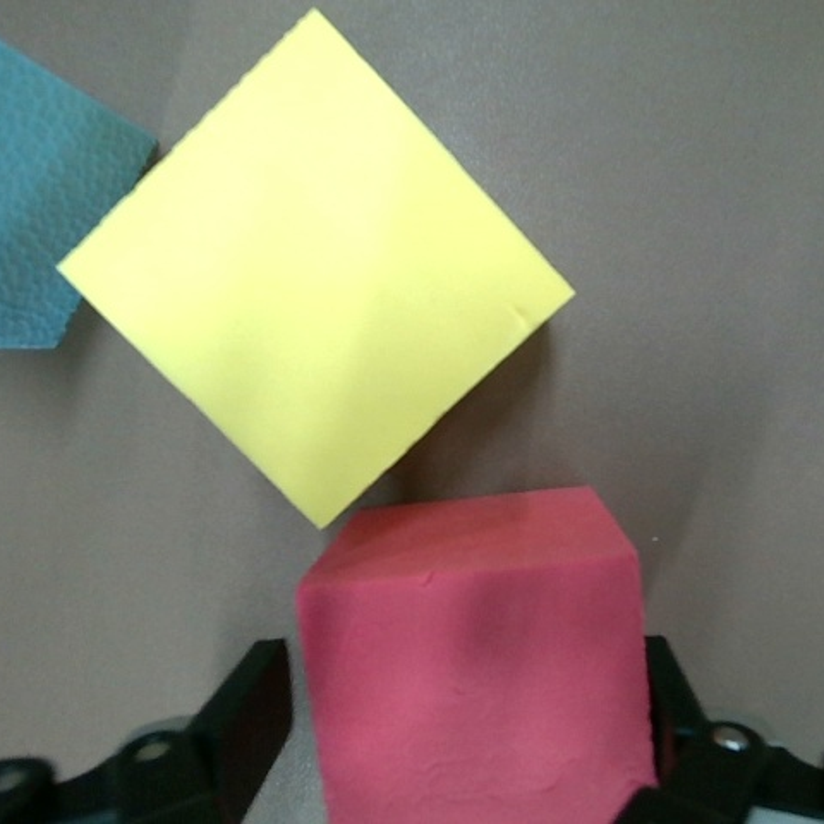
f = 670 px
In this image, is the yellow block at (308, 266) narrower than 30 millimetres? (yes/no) no
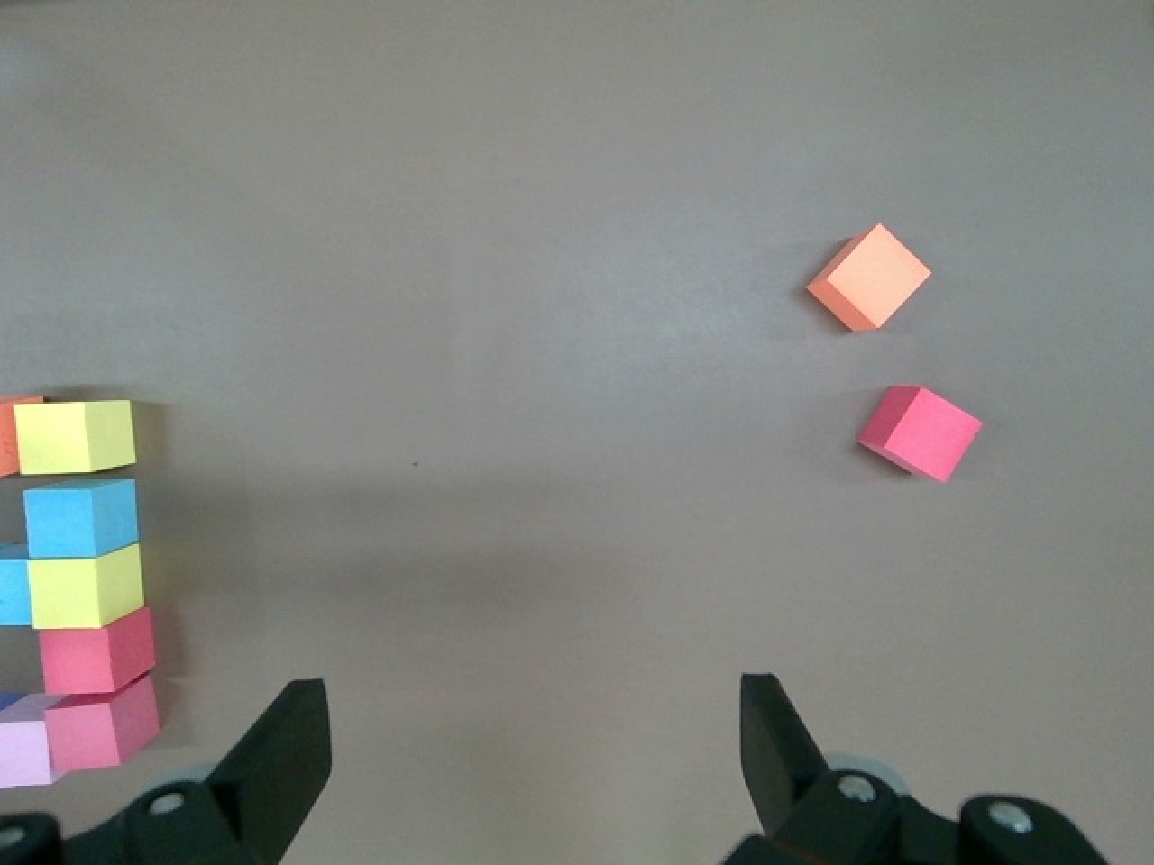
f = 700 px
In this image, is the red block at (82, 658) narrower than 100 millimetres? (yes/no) yes
